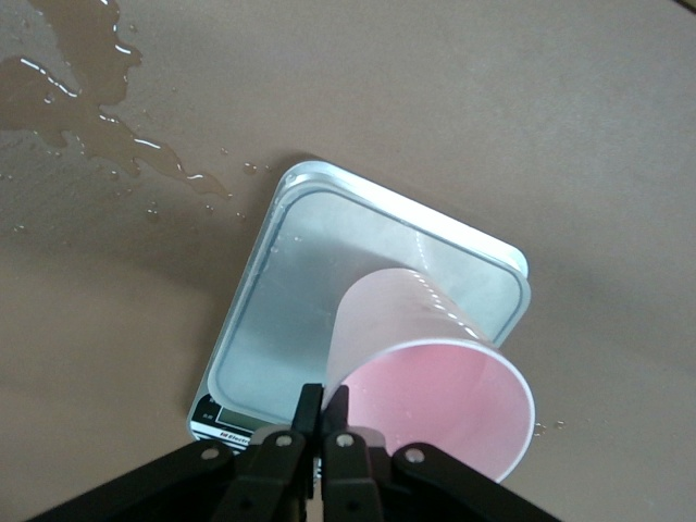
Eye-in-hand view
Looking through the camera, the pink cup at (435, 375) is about 217 mm away.
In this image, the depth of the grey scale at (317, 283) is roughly 211 mm.
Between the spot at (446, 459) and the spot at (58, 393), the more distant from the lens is the spot at (58, 393).
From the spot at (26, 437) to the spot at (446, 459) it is 319 mm.
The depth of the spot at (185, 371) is 276 mm.
